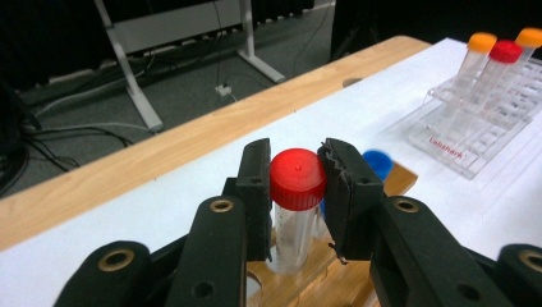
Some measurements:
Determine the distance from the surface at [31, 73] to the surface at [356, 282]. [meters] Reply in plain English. The real-world distance between the surface at [31, 73] and the surface at [356, 282] is approximately 2.102 m.
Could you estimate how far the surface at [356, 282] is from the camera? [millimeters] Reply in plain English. Seen from the camera, the surface at [356, 282] lies at a depth of 206 mm.
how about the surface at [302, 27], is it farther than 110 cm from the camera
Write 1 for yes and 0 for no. 1
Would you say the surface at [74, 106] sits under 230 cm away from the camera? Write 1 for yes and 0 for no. 1
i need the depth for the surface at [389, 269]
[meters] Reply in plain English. The distance from the camera to the surface at [389, 269] is 0.068 m.
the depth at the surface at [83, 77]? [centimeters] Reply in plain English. The surface at [83, 77] has a depth from the camera of 172.9 cm.
